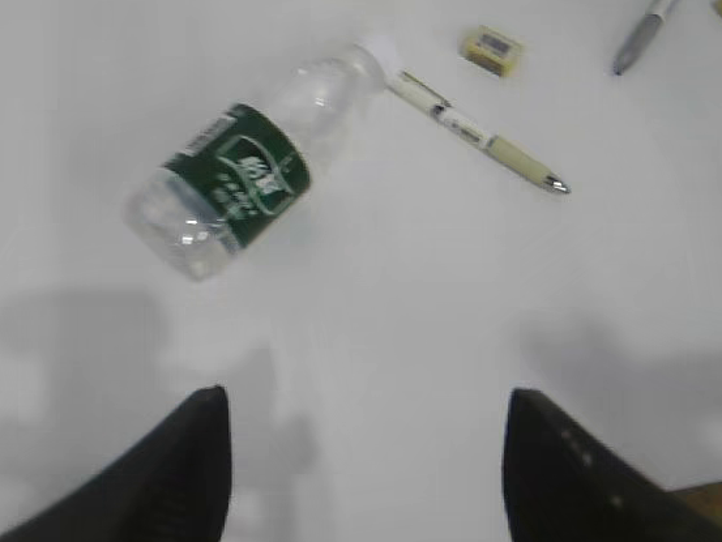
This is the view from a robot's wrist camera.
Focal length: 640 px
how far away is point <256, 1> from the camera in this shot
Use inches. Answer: The camera is 16.4 in from point <256, 1>.
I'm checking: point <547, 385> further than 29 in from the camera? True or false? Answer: False
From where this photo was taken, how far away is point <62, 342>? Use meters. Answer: About 0.328 m.
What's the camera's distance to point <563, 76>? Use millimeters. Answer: Approximately 414 mm.
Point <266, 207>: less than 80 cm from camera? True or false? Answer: True
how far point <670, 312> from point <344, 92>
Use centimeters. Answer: Around 22.2 cm, point to point.
